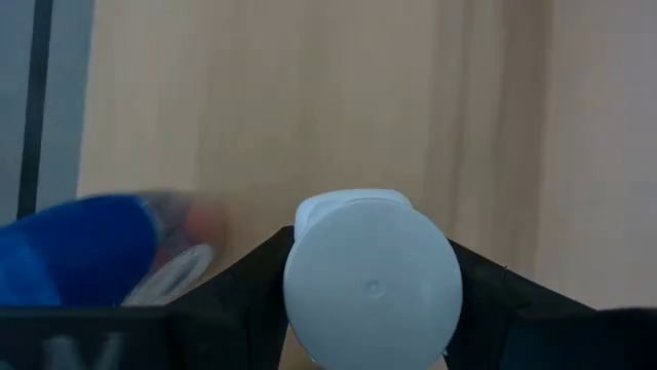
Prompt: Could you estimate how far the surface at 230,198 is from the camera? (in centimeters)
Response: 17.7

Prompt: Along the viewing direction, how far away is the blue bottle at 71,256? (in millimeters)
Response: 95

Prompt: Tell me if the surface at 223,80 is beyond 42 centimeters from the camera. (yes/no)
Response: no

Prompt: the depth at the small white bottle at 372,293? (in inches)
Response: 2.8

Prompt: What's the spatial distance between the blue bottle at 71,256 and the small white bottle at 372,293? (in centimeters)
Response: 8.7

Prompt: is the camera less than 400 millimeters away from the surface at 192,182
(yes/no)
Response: yes

